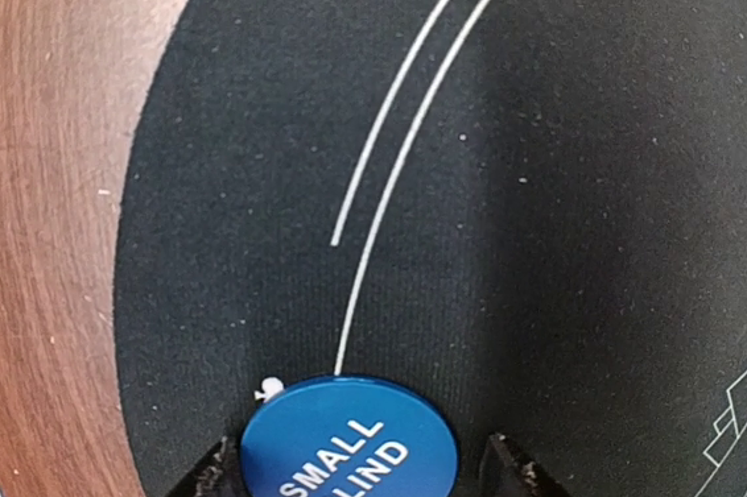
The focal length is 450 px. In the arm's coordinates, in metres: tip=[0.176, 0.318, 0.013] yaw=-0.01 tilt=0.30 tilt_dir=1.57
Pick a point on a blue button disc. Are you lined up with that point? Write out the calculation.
Blue button disc: at (349, 456)
Where the gripper would land: (364, 465)
Error right in the image ≈ -0.003 m
Error up in the image ≈ 0.005 m
Image right, in the arm's axes = (cos(yaw), sin(yaw)) = (cos(-0.01), sin(-0.01)) = (1.000, -0.010)
Image up, in the arm's axes = (-sin(yaw), cos(yaw)) = (0.010, 1.000)
Move = error right × image right + error up × image up = -0.003 × (1.000, -0.010) + 0.005 × (0.010, 1.000) = (-0.003, 0.005) m
Goal = tip + move = (0.176, 0.318) + (-0.003, 0.005) = (0.173, 0.323) m
Length of the move = √((-0.003)² + 0.005²) = 0.006 m
Lined up (within 0.02 m)? 0.006 < 0.02, so yes
